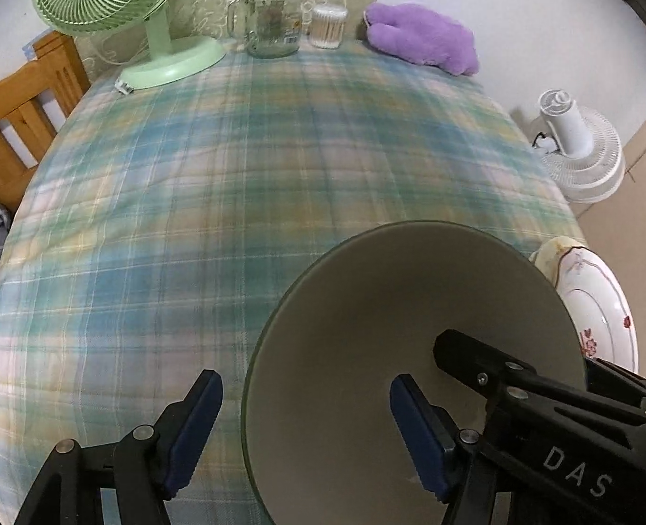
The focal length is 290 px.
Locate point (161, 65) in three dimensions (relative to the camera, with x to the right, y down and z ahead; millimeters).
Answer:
(-218, -291, 298)

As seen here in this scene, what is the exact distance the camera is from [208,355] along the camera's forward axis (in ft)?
0.534

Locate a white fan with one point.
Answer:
[581,156]

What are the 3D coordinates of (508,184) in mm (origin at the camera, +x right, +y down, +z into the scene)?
(220, -98, 288)

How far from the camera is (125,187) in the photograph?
21.4 centimetres

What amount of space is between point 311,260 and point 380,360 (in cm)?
10.3

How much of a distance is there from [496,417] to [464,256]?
60mm

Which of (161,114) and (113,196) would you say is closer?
(113,196)

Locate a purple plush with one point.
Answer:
[424, 38]

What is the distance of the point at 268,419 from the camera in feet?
0.259

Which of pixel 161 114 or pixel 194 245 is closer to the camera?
pixel 194 245

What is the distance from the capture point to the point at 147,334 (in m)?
0.162

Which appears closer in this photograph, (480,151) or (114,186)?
(114,186)

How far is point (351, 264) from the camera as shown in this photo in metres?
0.096

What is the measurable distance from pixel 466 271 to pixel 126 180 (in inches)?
10.85

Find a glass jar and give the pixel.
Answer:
[273,14]

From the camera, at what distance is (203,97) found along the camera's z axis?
28.8cm

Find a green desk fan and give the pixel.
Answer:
(111, 0)

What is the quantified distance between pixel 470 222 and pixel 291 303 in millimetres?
222

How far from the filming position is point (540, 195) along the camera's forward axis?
0.296m

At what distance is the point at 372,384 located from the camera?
0.112m

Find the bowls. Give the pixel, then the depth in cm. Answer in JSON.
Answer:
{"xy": [396, 323], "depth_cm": 11.4}
